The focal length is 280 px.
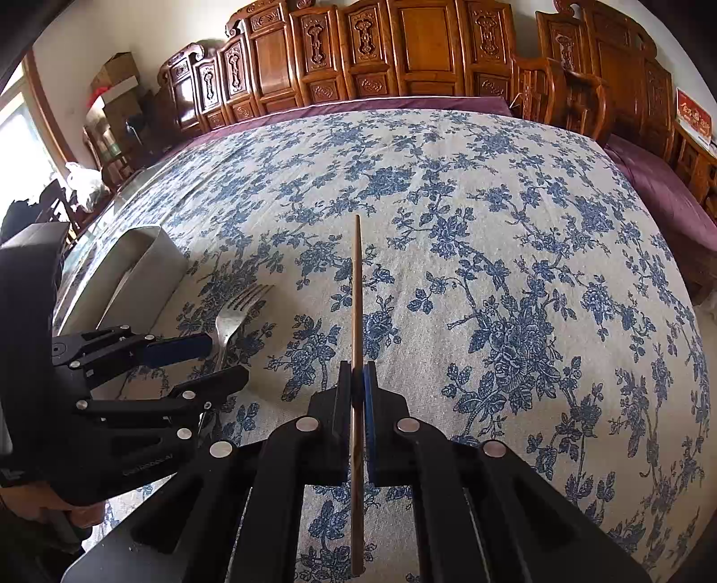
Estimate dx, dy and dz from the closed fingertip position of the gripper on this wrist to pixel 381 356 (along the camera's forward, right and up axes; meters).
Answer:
(0.034, 0.014, 0.004)

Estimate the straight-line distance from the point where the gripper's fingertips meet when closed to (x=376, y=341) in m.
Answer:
0.04

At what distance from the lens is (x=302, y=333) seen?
0.18 metres

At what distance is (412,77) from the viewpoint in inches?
31.28

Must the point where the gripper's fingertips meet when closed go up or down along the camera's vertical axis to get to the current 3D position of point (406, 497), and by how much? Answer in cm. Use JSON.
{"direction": "down", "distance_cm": 6.3}

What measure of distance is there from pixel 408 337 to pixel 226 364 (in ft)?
0.42

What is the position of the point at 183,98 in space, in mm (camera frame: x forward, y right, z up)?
(1106, -1087, 1275)

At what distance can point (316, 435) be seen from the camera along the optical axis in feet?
0.24

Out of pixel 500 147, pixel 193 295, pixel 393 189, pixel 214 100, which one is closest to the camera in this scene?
pixel 193 295

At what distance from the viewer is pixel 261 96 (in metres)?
1.02

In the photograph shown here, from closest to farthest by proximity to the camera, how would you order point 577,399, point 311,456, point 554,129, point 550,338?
point 311,456 → point 577,399 → point 550,338 → point 554,129

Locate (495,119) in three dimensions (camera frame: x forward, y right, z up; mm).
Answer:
(359, 242, 321)

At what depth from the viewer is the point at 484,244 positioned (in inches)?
7.81

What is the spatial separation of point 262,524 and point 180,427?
0.271 ft

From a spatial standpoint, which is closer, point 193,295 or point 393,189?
point 193,295

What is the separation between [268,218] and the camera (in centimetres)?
27.3

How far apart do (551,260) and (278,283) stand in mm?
220

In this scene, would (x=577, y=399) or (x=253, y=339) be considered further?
(x=253, y=339)

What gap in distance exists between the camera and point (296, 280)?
0.694 ft

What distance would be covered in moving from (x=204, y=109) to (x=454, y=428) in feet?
5.99

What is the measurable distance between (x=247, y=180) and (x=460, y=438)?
0.40 meters

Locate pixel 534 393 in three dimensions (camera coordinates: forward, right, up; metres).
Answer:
(0.129, 0.103, -0.053)

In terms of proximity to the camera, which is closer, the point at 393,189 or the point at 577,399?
the point at 577,399

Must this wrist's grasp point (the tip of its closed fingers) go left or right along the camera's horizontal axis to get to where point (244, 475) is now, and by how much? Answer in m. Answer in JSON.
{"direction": "left", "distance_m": 0.033}

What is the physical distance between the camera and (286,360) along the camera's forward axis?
17.3cm

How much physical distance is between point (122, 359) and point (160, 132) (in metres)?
2.04

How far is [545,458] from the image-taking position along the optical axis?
107 millimetres
